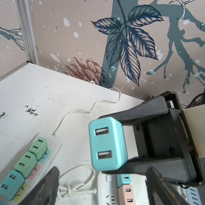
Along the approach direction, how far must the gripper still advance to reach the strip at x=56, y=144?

About 21cm along the axis.

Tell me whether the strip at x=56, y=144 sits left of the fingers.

Yes

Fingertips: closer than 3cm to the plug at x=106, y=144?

Yes

